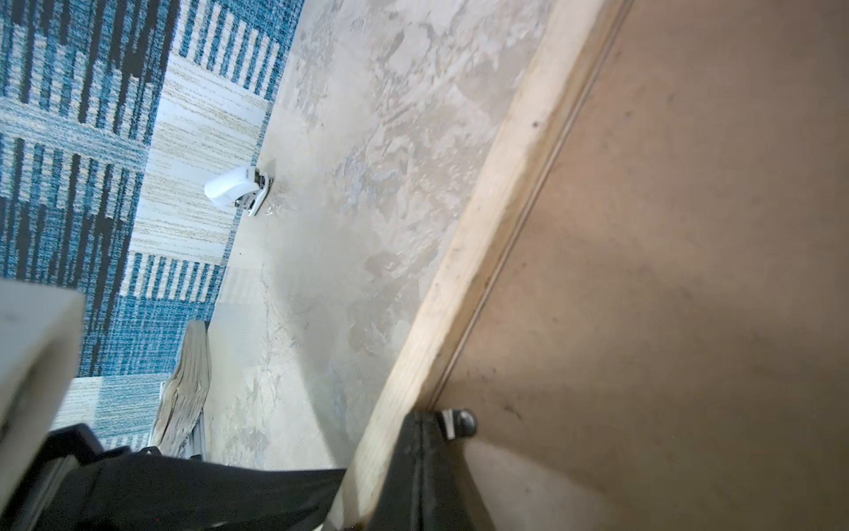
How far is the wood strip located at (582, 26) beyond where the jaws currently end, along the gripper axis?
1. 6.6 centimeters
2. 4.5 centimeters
2. 4.5 centimeters
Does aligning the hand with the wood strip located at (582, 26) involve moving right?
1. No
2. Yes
2. Yes
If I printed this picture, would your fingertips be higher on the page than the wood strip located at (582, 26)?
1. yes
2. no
2. no
